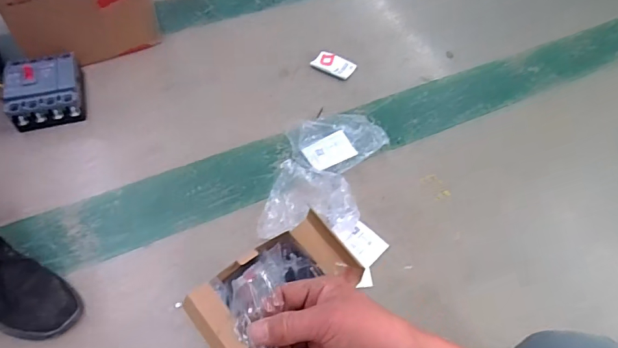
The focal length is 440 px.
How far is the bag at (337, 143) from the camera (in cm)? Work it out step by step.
Edges: (292, 156), (386, 132)
Physical size ≈ 21.7 cm
Apparent size = √((386 − 292)² + (156 − 132)²) = 97 px
Depth = focal length × physical size / apparent size = 440 × 21.7 / 97 = 98.4 cm
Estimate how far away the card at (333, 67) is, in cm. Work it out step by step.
Edges: (316, 57), (352, 73)
Physical size ≈ 10.5 cm
Apparent size = √((352 − 316)² + (73 − 57)²) = 39 px
Depth = focal length × physical size / apparent size = 440 × 10.5 / 39 = 118.5 cm
